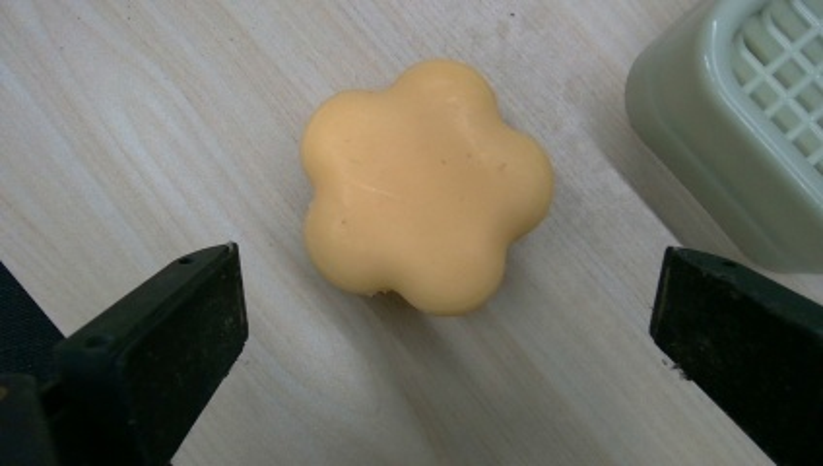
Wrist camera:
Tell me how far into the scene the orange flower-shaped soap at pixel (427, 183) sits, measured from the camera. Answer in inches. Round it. The depth is 4 inches.
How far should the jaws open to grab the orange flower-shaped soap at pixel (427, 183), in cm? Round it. Probably around 6 centimetres.
